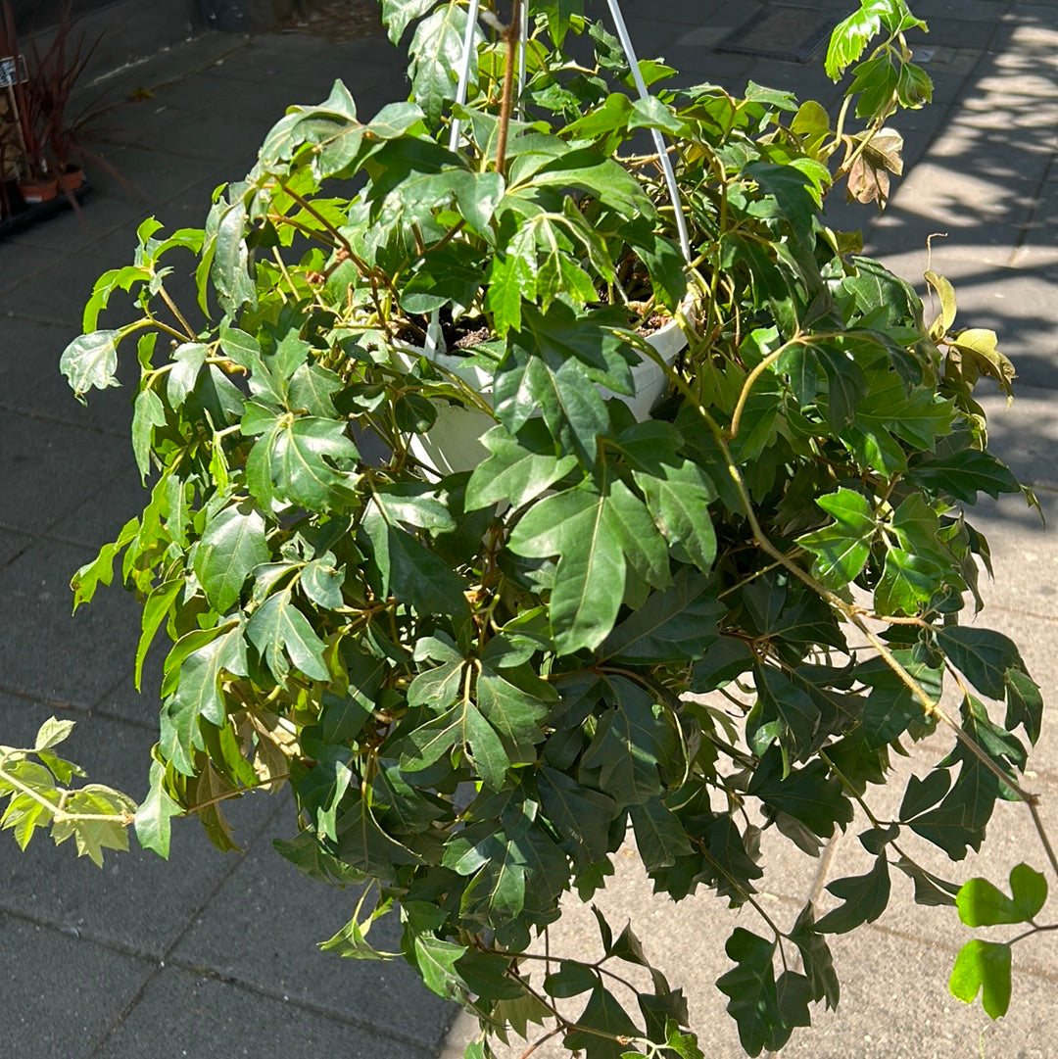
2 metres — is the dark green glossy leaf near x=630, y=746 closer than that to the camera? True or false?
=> True.
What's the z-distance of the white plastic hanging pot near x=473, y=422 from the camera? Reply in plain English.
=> 1.32 metres, roughly.
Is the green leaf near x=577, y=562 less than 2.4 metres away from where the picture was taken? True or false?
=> True.
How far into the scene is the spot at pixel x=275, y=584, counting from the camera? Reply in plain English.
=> That's 1.27 metres.
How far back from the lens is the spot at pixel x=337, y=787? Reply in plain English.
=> Its depth is about 1.28 metres.
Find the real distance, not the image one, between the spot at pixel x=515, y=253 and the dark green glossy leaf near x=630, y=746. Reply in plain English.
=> Close to 0.32 metres.
